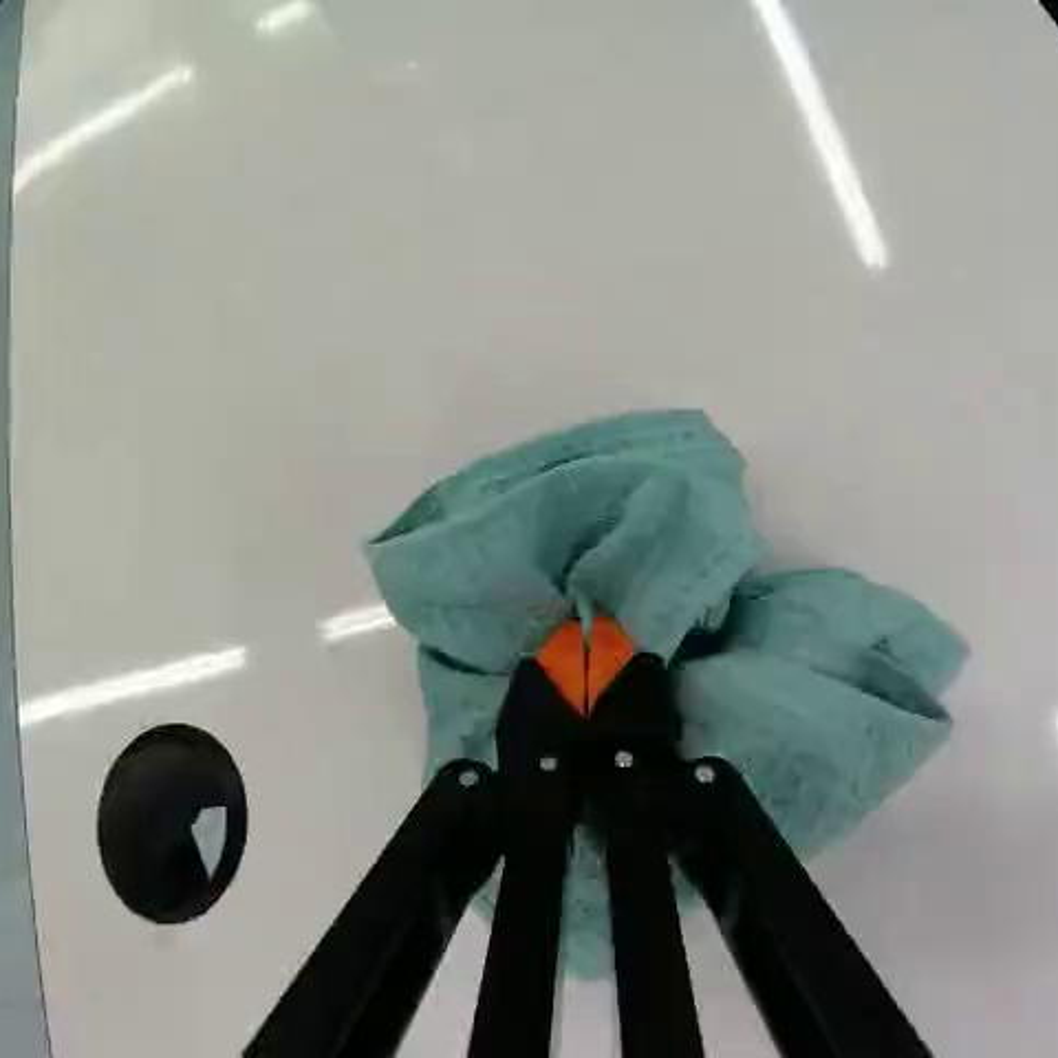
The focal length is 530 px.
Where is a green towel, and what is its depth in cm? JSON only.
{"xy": [618, 519], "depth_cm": 17.3}
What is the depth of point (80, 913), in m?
0.237
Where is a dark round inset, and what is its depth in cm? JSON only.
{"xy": [170, 823], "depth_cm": 23.7}
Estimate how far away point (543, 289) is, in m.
0.247
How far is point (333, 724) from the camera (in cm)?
22.9
